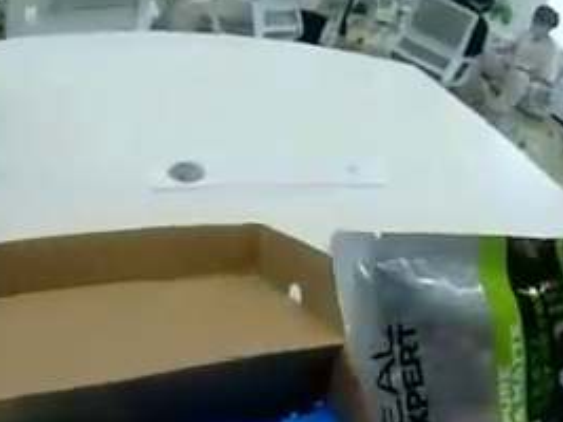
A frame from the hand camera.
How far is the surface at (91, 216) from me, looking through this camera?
404 mm or so.
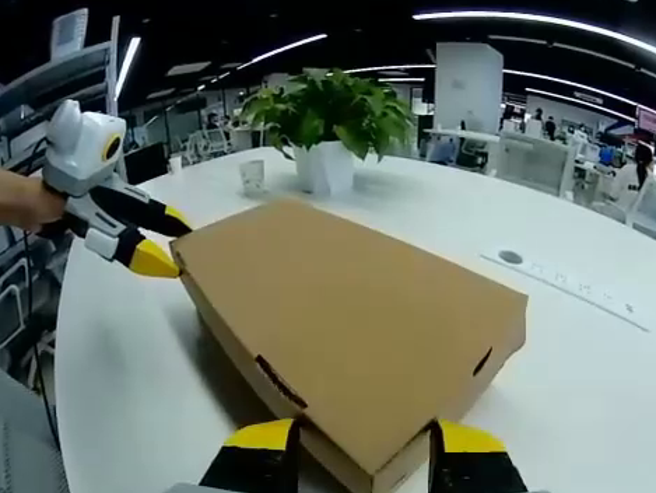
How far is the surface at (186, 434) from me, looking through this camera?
178 mm or so.
